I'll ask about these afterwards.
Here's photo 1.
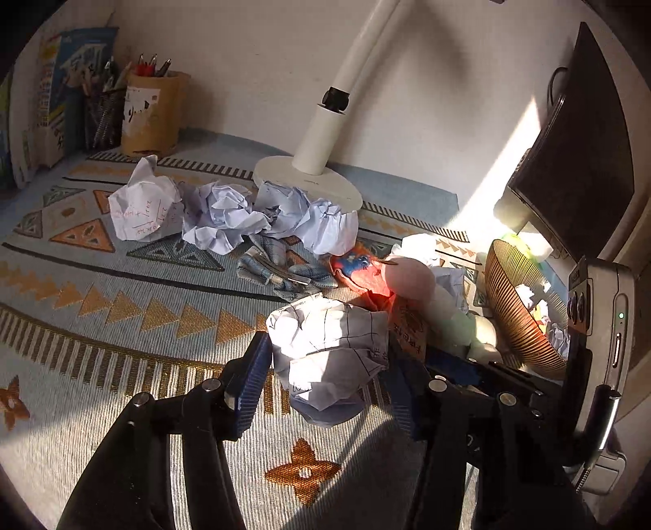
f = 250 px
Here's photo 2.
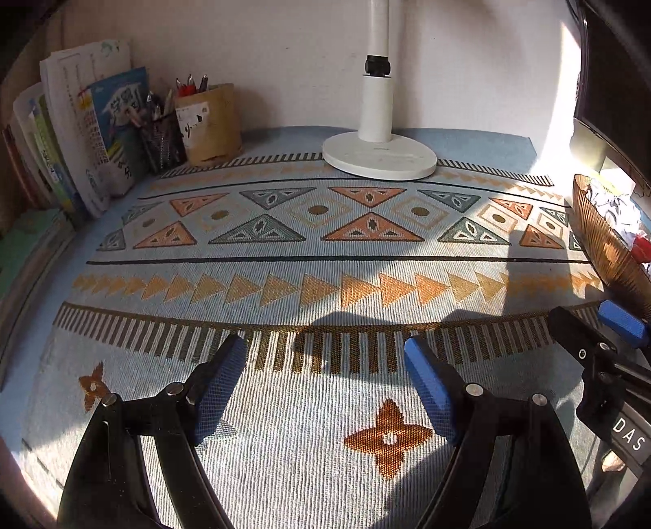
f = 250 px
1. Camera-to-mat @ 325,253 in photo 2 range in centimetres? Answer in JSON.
{"result_cm": 19.0}
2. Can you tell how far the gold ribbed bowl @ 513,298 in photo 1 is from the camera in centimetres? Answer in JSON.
{"result_cm": 22.4}
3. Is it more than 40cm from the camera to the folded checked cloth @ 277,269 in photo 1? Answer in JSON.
{"result": false}
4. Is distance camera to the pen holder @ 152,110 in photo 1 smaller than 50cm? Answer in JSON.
{"result": true}
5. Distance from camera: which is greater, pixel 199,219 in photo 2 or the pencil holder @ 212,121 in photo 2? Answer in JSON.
{"result": "pencil holder @ 212,121 in photo 2"}
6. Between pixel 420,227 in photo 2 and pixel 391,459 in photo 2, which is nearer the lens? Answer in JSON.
{"result": "pixel 391,459 in photo 2"}
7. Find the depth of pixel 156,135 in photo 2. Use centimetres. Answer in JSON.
{"result_cm": 30.2}
